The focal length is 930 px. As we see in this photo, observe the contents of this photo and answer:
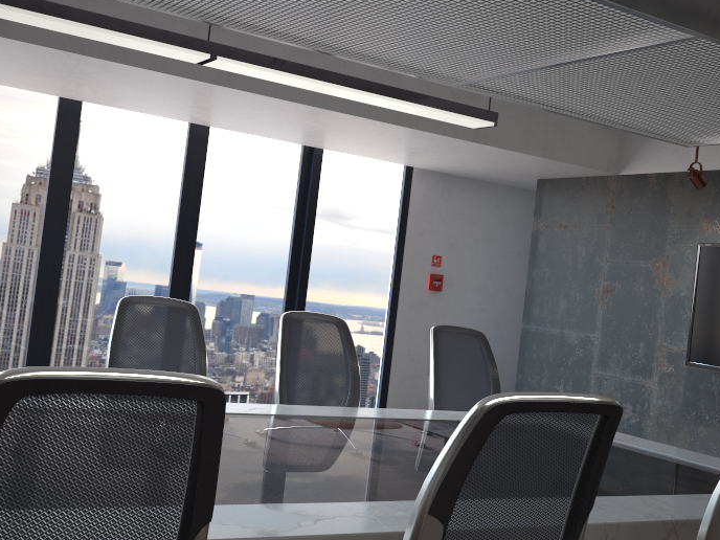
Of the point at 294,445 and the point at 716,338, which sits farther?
the point at 716,338

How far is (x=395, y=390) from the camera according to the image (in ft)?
30.4

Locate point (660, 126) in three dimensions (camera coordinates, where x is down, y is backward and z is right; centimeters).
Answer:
(-73, -479, 153)

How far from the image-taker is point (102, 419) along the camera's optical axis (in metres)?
1.50

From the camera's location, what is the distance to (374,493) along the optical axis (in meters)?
2.67

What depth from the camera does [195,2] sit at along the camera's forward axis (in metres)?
3.43

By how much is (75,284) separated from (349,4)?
5.02 meters

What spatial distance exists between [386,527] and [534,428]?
0.51 meters

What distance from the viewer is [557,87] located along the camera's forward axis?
419 centimetres

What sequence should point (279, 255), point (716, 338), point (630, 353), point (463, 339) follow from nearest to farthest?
point (463, 339), point (716, 338), point (630, 353), point (279, 255)

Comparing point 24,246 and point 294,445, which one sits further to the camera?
point 24,246

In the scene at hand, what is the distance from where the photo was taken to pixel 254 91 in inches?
246

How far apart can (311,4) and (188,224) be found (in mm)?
4988

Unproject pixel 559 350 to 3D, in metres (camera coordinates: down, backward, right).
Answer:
(0.72, -8.53, 1.80)

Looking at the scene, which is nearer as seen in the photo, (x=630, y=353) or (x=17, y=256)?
(x=17, y=256)

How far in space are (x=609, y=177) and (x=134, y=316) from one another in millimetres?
5193

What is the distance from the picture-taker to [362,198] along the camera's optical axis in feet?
29.5

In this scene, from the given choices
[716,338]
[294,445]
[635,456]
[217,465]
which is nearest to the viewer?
[217,465]

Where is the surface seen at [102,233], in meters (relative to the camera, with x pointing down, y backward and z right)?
(-0.30, -7.69, -2.16)

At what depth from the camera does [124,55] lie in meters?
5.74

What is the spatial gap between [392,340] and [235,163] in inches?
94.0

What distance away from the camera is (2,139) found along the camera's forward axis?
721 cm

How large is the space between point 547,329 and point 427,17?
574 centimetres
